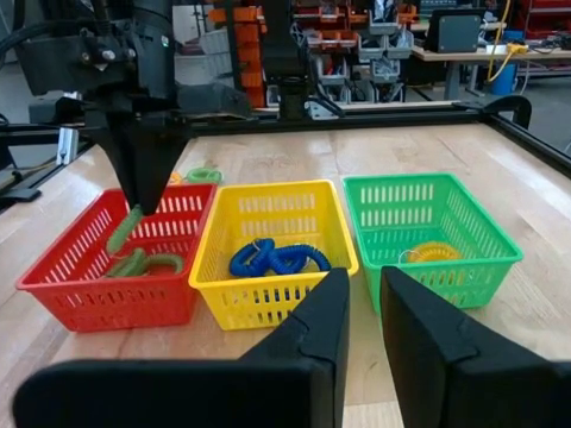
Operator: Would a move to the left bring the gripper in line with the yellow basket seen at (289,213)?
Robot: yes
Operator: What is the current distance between the fingertips and the green basket seen at (411,208)?
Robot: 0.292 m
